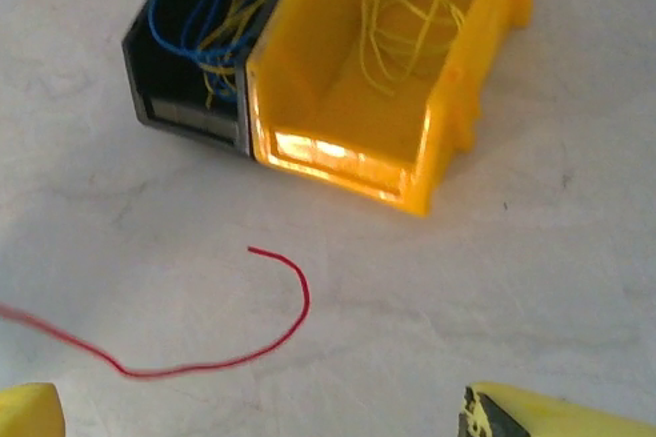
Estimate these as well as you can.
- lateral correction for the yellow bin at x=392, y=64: Right
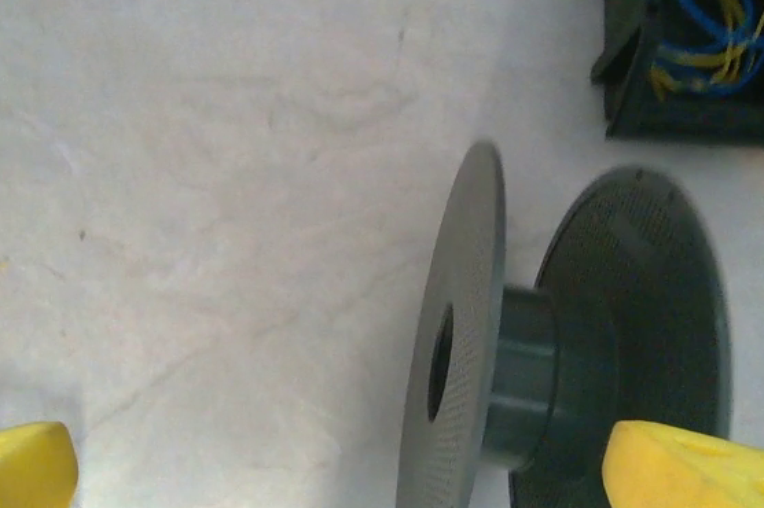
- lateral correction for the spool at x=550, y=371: Right
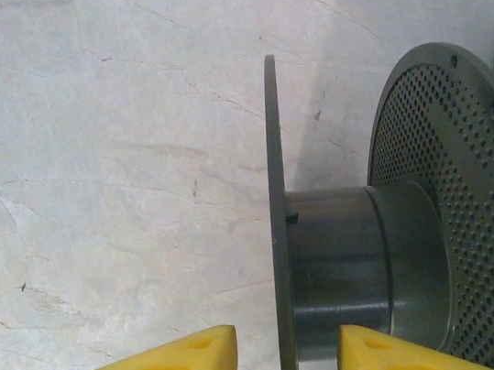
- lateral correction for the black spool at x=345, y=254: Right
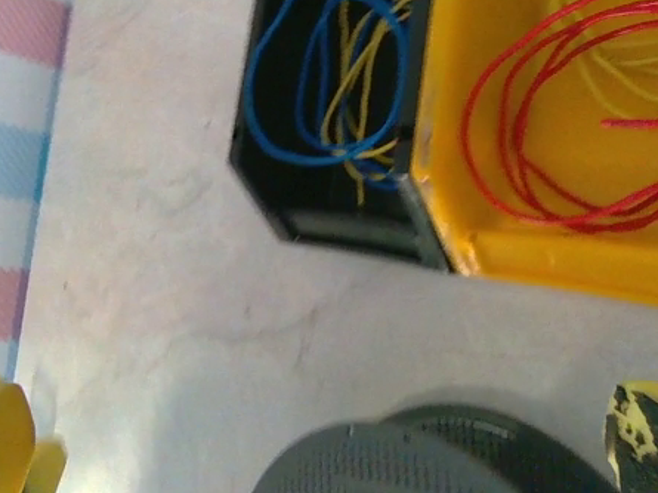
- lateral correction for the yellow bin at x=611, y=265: Right
